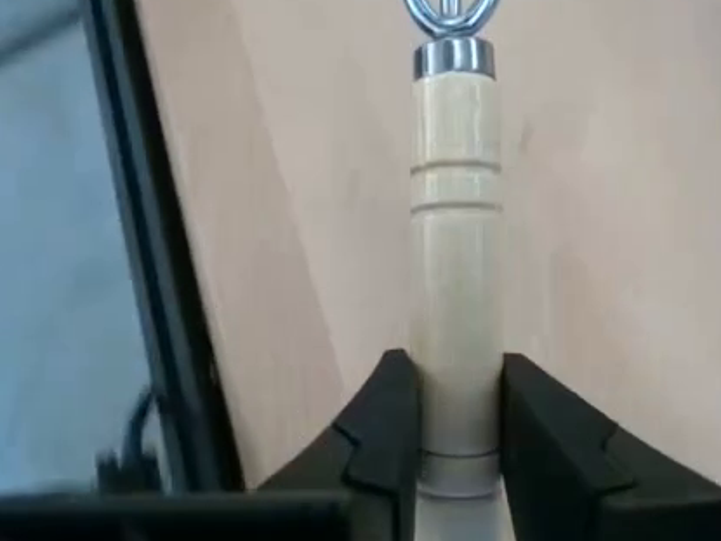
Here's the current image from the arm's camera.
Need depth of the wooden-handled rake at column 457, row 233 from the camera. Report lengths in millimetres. 95 millimetres.
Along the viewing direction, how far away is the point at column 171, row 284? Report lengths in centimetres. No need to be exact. 24 centimetres.
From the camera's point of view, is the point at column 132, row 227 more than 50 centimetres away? No.
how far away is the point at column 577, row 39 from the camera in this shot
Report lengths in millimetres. 204 millimetres.
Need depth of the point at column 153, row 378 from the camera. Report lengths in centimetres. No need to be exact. 24 centimetres.
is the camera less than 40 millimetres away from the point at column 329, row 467 No.
